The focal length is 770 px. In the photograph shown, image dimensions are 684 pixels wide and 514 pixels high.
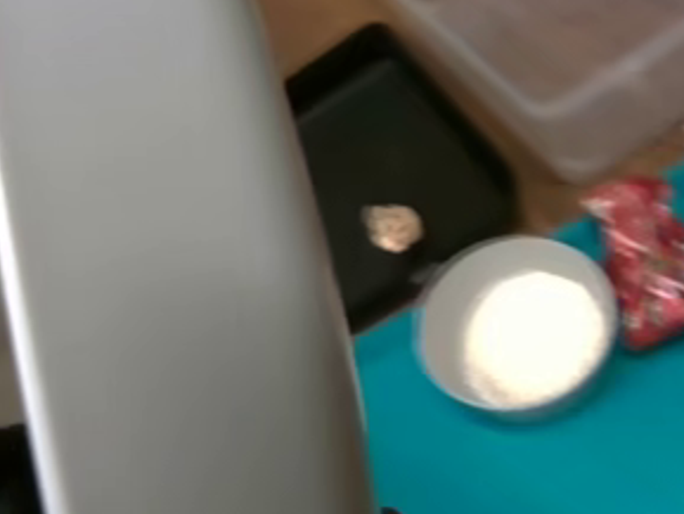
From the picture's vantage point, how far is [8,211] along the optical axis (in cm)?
5.9

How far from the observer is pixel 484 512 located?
0.469 m

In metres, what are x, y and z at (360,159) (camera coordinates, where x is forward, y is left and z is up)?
(0.677, -0.016, 0.085)

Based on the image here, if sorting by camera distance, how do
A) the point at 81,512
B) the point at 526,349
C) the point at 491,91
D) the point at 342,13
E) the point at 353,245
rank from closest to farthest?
1. the point at 81,512
2. the point at 526,349
3. the point at 491,91
4. the point at 353,245
5. the point at 342,13

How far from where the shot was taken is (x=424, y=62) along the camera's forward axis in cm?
69.8

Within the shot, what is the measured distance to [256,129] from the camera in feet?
0.221

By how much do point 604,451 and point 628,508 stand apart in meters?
0.035

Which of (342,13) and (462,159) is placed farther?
(342,13)

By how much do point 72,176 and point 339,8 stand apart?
31.44 inches

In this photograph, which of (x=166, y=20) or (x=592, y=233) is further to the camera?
(x=592, y=233)

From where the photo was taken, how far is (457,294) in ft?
1.730

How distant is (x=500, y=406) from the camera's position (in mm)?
473

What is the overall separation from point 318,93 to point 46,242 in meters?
0.694

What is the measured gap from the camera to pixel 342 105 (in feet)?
2.384

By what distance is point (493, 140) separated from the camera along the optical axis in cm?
62.2

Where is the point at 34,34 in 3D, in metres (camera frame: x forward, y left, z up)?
(0.063, 0.026, 0.019)

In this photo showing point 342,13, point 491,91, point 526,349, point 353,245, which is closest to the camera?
point 526,349

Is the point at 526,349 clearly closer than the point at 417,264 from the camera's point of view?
Yes

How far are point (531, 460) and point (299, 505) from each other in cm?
44.1

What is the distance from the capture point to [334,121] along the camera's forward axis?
0.719 m

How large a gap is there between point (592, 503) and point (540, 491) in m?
0.030

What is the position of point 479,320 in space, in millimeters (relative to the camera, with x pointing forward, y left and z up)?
(530, -93, -44)

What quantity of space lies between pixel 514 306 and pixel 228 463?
47.9cm
